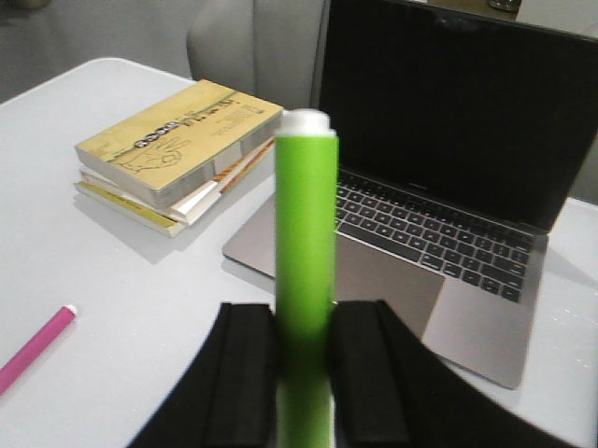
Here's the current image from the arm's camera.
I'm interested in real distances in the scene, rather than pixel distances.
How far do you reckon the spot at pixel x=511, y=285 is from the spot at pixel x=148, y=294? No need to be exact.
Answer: Straight line: 0.36 m.
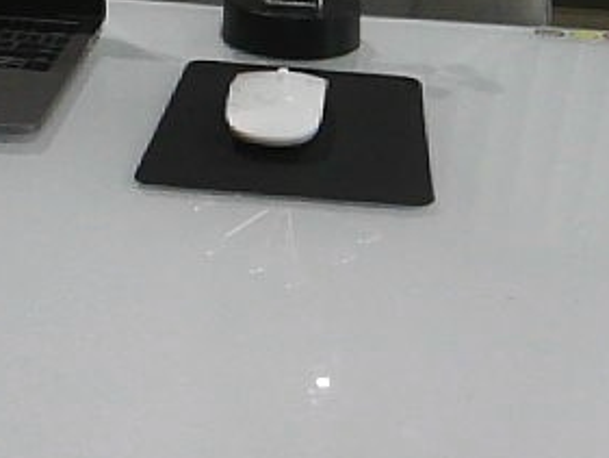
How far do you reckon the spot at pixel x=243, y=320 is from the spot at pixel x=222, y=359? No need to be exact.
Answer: Straight line: 0.03 m.
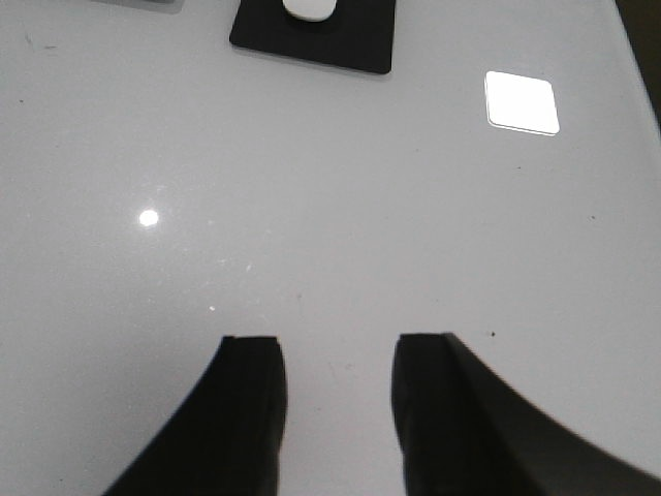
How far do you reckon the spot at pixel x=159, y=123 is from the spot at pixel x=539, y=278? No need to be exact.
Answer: Straight line: 0.35 m.
